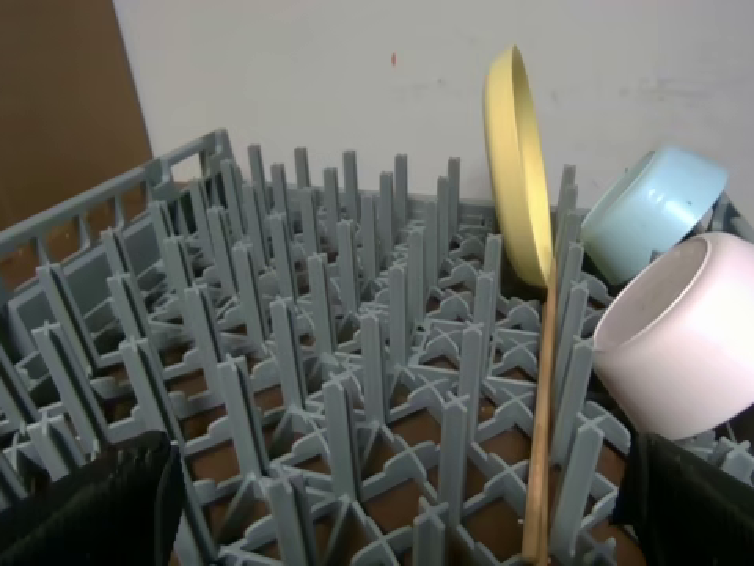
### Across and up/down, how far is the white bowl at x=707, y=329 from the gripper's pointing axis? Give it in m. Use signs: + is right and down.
(0.138, 0.045)

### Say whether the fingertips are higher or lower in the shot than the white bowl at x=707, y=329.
lower

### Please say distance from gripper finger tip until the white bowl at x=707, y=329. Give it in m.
0.190

